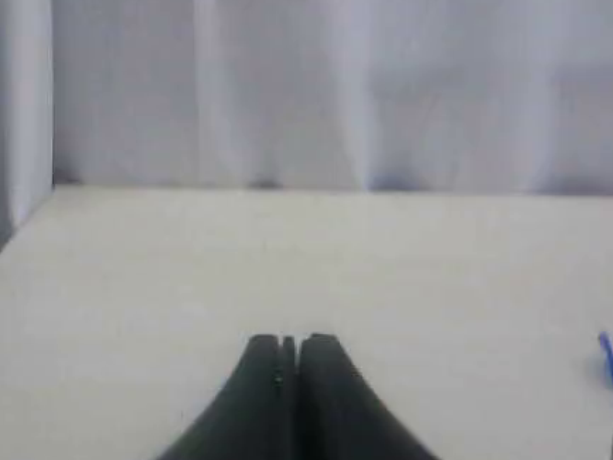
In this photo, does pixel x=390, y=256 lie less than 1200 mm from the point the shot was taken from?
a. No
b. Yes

b

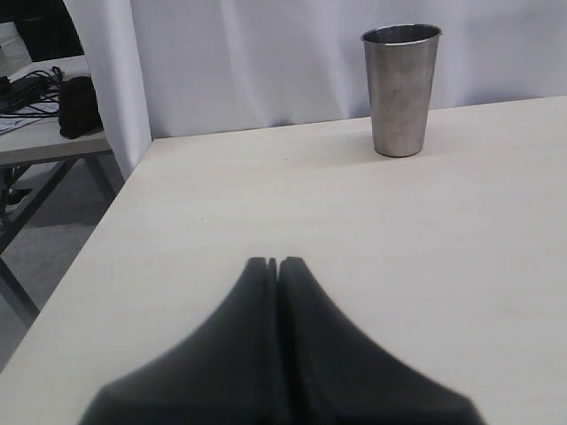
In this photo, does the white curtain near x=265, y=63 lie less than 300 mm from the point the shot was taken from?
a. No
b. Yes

a

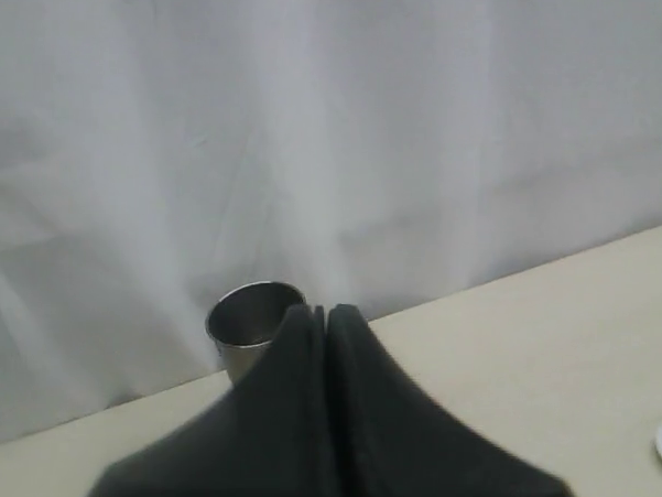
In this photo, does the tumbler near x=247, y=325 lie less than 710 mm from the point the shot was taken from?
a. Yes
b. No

a

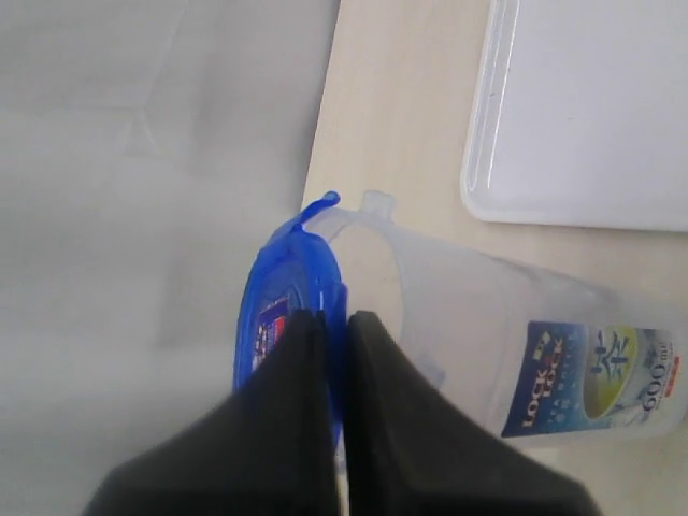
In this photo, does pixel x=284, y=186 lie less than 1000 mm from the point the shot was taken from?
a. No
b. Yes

b

